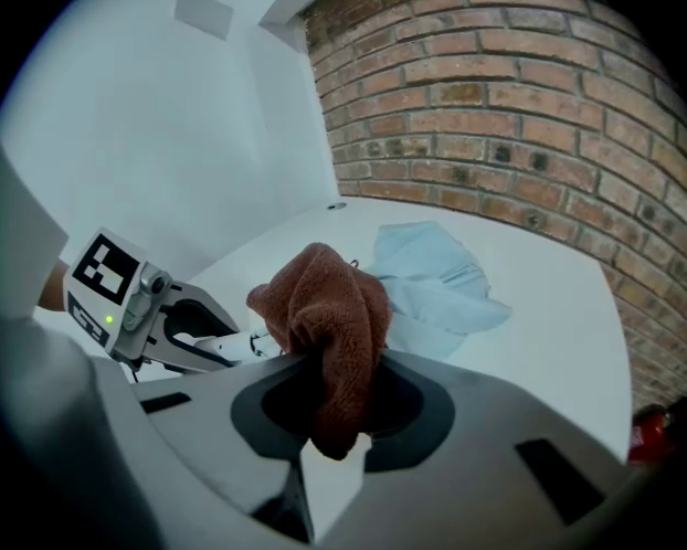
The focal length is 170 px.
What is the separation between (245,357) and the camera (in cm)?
15.9

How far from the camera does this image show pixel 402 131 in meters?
0.33

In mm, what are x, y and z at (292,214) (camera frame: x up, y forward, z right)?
(205, 542, -176)

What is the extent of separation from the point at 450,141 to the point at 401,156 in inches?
5.16

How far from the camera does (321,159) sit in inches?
20.56

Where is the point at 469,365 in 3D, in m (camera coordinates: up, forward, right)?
(-0.091, 0.133, 0.125)

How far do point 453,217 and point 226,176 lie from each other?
60.2 centimetres

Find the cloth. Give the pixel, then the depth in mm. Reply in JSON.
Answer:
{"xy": [327, 323], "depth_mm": 88}

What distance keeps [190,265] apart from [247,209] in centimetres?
24.4

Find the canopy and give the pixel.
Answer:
(432, 283)

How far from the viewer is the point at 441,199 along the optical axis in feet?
1.22

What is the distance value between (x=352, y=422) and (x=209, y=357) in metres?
0.17

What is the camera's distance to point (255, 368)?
2.85 inches

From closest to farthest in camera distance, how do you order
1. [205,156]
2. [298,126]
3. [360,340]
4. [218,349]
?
[360,340] → [218,349] → [205,156] → [298,126]

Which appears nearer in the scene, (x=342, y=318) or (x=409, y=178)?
(x=342, y=318)

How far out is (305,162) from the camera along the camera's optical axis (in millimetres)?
492

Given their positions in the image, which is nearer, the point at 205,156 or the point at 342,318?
the point at 342,318

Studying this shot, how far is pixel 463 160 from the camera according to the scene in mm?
279

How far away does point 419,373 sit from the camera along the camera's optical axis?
7.0cm
